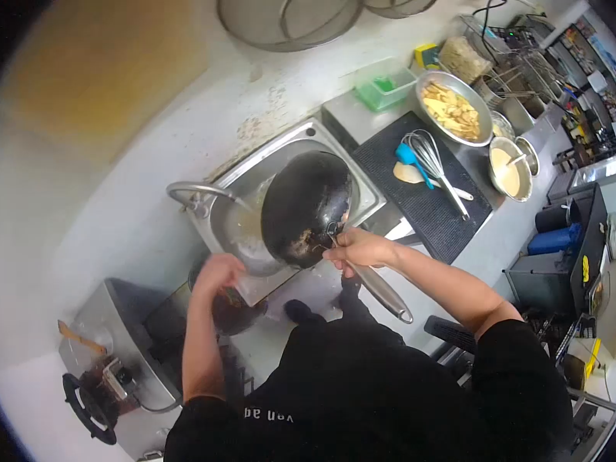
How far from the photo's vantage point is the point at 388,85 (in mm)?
656

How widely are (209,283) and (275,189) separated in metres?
0.249

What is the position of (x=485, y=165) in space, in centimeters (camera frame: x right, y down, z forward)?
(61.8, -24.3, 63.7)

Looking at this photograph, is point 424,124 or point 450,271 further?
point 424,124

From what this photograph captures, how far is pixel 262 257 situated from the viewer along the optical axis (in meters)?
0.755

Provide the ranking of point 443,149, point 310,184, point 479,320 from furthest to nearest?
point 443,149
point 310,184
point 479,320

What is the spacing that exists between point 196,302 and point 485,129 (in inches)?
38.07

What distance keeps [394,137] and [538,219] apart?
2063 millimetres

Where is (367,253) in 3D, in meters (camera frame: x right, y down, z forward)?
(0.094, 0.035, 0.366)

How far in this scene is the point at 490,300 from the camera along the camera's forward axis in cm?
26.0

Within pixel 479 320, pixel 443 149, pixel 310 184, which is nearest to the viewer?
pixel 479 320

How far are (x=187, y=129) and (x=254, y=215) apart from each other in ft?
1.280

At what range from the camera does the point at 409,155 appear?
22.77 inches

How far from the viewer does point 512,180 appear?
571 mm

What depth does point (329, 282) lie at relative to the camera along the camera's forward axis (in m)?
1.358

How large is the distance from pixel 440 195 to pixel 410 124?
0.241 meters

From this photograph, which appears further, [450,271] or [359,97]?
[359,97]

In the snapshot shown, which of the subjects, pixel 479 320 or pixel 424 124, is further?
pixel 424 124

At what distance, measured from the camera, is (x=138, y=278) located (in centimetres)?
63.8

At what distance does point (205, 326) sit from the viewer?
391mm

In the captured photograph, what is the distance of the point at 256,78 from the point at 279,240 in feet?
1.142

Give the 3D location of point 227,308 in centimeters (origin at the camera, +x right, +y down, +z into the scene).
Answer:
(-39.3, 37.1, 105.6)

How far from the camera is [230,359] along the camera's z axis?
1058mm
